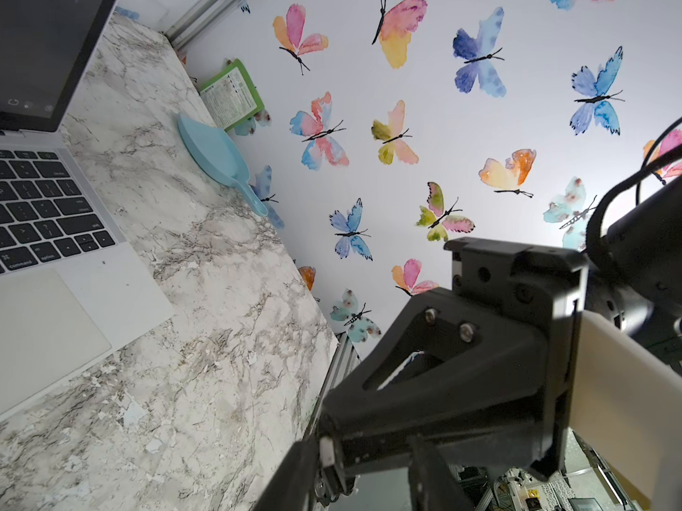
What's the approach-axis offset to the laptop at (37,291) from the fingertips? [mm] About 170 millimetres.
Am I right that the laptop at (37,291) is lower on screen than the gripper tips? No.
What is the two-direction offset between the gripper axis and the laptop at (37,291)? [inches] Left 10.9 inches and down 1.6 inches.
